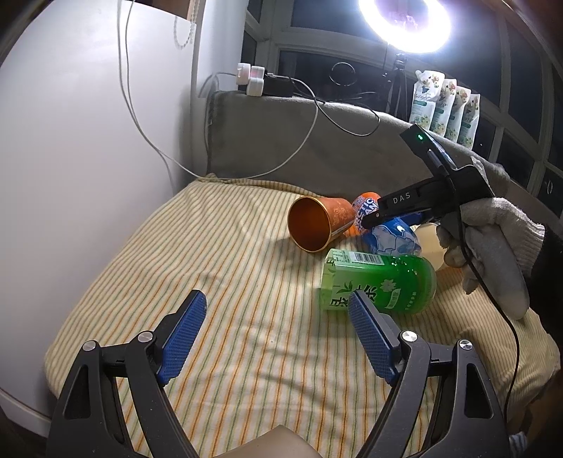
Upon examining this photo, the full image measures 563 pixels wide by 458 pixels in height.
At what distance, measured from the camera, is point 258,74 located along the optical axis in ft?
1.21

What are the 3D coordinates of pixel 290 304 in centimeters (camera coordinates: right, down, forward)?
(1.3, 7.1, 20.8)

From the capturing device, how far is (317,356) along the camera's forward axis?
0.535 ft

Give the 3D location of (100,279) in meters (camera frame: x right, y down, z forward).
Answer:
(-0.219, 0.057, 0.196)

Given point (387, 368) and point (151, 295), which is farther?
point (151, 295)

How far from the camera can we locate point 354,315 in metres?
0.10

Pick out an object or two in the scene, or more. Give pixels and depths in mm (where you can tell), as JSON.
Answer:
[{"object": "orange-blue bottle", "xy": [365, 208]}, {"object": "cup", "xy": [318, 222], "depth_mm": 302}, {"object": "striped cushion", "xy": [147, 268], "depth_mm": 225}]

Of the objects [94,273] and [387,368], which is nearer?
[387,368]

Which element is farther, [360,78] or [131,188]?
[360,78]

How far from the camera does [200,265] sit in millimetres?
242

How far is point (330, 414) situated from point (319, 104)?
1.535ft

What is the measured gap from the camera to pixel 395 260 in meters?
0.19

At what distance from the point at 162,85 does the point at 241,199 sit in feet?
0.91

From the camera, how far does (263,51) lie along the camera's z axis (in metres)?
0.82

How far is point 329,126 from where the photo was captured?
387mm

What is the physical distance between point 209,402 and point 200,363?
3.5cm

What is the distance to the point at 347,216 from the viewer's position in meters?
0.29

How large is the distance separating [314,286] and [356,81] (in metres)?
1.18
